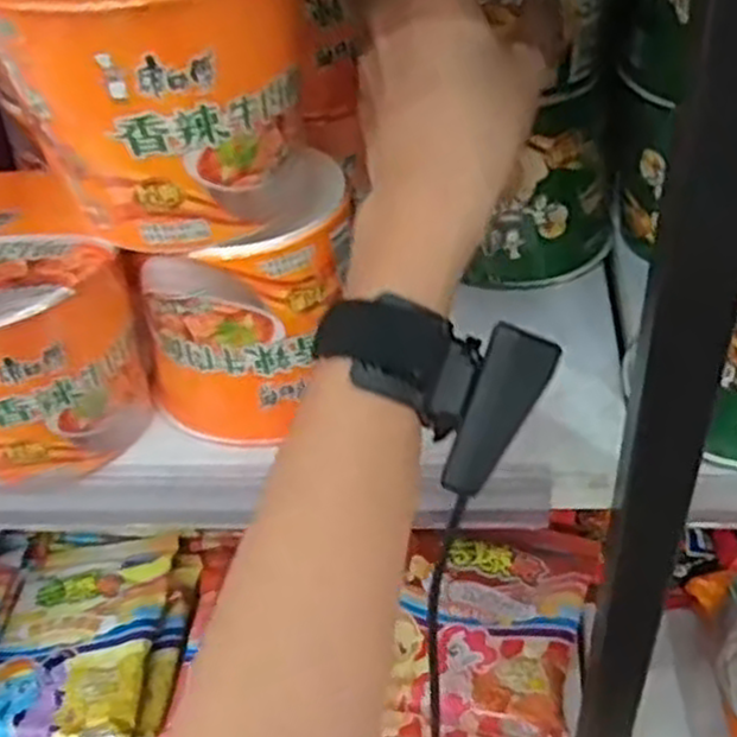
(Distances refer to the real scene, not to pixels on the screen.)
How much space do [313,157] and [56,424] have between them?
17.5 cm

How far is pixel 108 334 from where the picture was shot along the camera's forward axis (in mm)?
435

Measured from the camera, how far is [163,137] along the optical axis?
1.212 feet

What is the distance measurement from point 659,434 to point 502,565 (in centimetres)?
25.3

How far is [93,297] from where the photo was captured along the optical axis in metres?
0.420

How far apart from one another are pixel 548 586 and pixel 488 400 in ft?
0.864

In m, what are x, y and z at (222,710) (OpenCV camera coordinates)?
(-0.047, 0.111, 0.285)

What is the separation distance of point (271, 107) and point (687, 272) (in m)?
0.182

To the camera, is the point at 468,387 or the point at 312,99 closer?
the point at 468,387

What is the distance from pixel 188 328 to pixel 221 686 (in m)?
0.193

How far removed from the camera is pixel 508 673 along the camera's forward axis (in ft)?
1.712

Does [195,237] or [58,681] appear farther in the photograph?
[58,681]

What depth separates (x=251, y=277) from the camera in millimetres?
414

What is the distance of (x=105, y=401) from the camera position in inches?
17.36

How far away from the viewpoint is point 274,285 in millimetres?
419

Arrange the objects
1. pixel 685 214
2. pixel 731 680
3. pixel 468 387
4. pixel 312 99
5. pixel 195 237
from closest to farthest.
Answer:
1. pixel 685 214
2. pixel 468 387
3. pixel 195 237
4. pixel 312 99
5. pixel 731 680

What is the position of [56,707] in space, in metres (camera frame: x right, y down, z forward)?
(-0.207, 0.226, 0.595)

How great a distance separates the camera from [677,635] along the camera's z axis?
0.675m

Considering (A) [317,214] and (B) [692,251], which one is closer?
(B) [692,251]

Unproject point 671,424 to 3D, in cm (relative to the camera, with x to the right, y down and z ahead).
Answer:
(12.1, 2.2, 34.8)

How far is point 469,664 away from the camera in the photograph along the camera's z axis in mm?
530

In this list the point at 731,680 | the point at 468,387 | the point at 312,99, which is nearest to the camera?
the point at 468,387

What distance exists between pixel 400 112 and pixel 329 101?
5.63 inches
